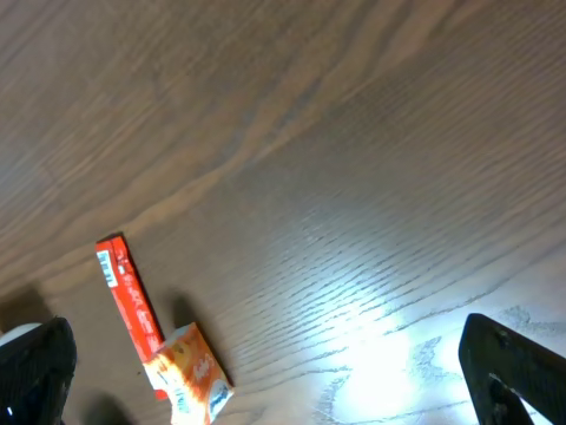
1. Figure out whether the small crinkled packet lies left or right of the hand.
Left.
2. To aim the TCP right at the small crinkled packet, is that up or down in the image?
Down.
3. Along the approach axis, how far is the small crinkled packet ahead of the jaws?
0.148 m.
